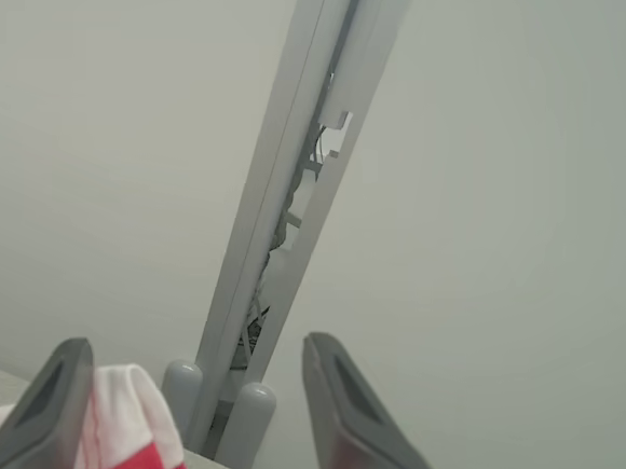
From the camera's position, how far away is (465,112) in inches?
16.61

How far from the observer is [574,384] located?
0.461 meters

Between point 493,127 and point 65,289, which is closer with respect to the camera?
point 493,127

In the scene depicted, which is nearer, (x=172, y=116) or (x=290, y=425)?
(x=172, y=116)

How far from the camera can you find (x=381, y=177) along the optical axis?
0.443 metres

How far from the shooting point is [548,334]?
453mm

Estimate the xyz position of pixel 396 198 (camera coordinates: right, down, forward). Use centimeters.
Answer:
(6.2, -2.6, 44.5)

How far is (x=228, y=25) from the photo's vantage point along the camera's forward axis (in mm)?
419

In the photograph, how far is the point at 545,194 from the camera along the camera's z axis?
428 mm

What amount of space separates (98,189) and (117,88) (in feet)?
0.294

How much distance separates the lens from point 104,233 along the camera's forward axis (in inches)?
18.86

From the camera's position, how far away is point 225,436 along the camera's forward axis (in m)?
0.505

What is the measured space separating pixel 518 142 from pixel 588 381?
7.71 inches

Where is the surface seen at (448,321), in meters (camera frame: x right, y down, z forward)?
(0.108, 0.073, 0.465)

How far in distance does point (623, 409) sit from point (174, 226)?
0.391 metres

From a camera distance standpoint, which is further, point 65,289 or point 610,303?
point 65,289

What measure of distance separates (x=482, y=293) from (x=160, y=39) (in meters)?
0.324

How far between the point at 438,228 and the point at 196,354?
0.244m

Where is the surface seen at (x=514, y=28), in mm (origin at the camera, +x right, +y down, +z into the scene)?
(127, -133, 403)

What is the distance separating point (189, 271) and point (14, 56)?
24.4 centimetres

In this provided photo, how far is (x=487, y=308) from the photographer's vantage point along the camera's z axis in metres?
0.457
